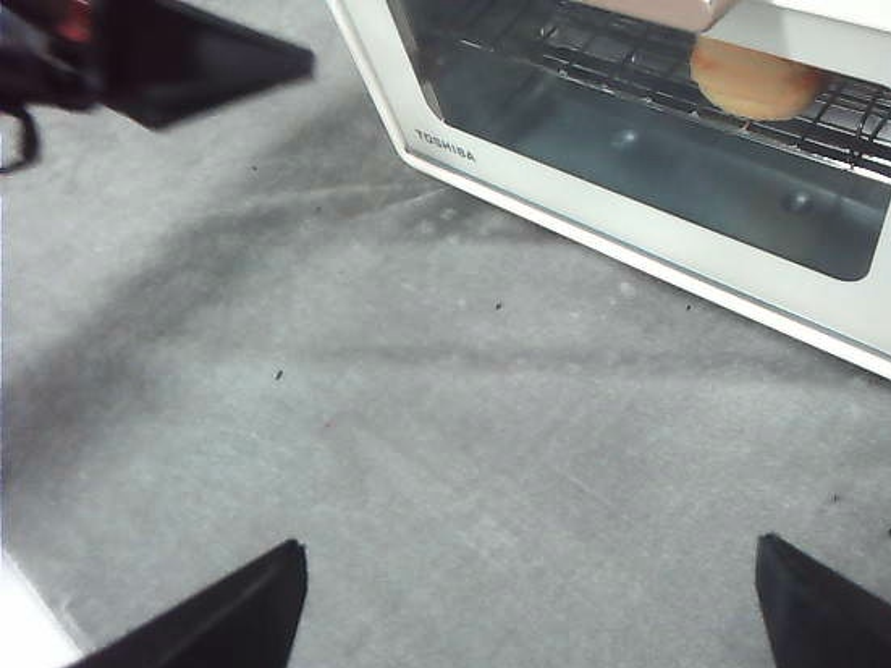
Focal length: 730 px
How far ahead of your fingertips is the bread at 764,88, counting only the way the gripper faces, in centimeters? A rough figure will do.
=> 19 centimeters.
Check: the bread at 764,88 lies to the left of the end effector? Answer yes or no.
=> No.
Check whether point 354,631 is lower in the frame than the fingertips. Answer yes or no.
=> Yes.
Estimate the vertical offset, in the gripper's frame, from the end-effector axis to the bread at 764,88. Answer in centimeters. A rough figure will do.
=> 8 centimeters up.
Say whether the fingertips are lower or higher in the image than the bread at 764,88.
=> Lower.
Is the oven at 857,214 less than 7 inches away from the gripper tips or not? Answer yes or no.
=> No.
